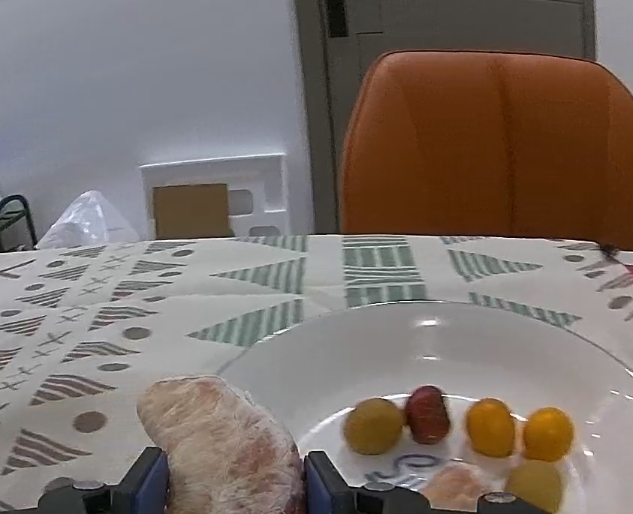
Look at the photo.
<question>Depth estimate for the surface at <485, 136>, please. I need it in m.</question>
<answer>Depth: 0.710 meters.</answer>
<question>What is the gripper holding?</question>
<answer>It is holding a pale pinkish piece that looks like a peeled citrus segment.</answer>
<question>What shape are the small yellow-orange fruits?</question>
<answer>They are roughly round.</answer>
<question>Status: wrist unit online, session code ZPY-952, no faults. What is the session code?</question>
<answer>The session code is ZPY-952.</answer>
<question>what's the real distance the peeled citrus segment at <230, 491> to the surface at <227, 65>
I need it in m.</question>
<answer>My estimate is 1.627 meters.</answer>
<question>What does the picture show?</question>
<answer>A gripper holds a pale pinkish piece that looks like peeled citrus beside a white dish of small fruits, on a patterned tablecloth with an orange-brown chair behind.</answer>
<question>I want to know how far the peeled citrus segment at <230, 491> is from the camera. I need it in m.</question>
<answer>Its depth is about 0.114 meters.</answer>
